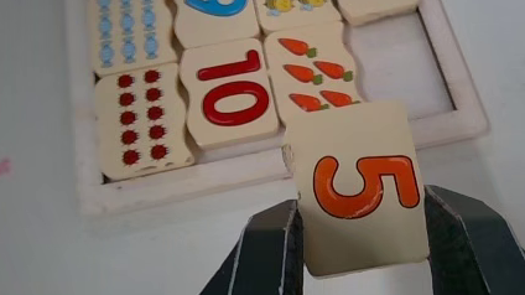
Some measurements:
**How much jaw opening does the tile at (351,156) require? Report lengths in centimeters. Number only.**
2.6

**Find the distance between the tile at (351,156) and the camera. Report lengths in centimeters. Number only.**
10.2

